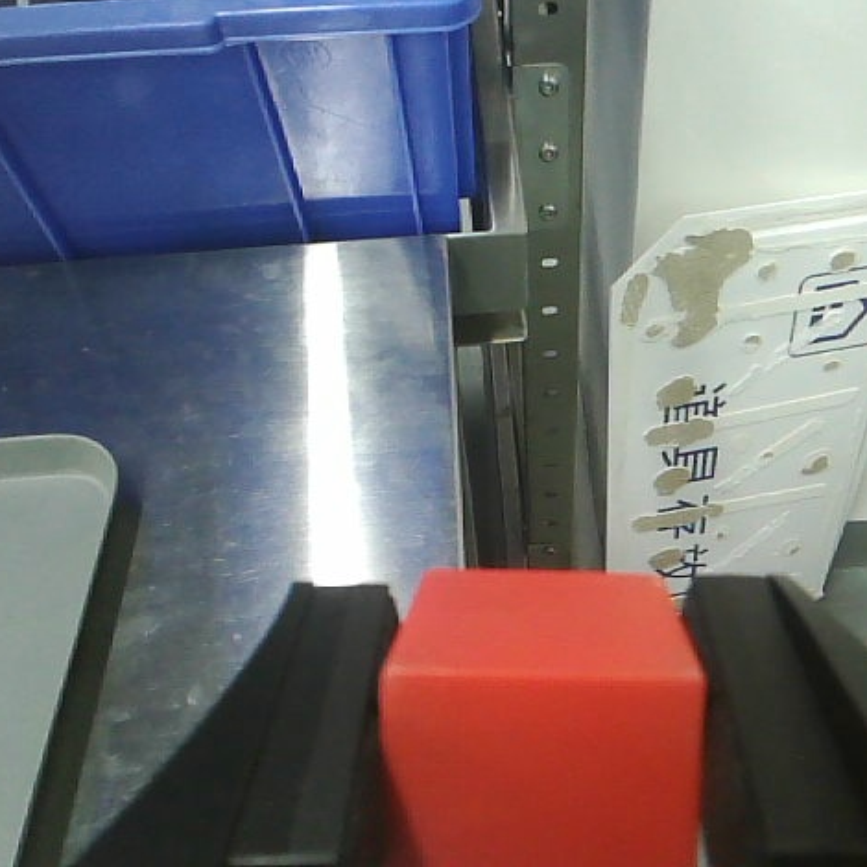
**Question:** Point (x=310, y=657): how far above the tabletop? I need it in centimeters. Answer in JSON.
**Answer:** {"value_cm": 21.8}

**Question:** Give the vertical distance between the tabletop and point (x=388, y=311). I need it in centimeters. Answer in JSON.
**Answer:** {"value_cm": 0.0}

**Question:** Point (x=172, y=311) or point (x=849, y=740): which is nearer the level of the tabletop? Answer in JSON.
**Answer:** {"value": "point (x=172, y=311)"}

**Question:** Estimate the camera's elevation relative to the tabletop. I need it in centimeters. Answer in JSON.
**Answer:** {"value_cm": 30.4}

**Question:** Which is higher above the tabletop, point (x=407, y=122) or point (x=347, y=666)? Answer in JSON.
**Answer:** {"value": "point (x=347, y=666)"}

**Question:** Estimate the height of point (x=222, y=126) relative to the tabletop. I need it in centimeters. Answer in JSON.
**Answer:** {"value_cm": 7.2}

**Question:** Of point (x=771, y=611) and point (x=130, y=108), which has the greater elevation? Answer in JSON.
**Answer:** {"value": "point (x=771, y=611)"}

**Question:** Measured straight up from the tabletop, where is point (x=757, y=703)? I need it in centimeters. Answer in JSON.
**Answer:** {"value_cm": 21.7}

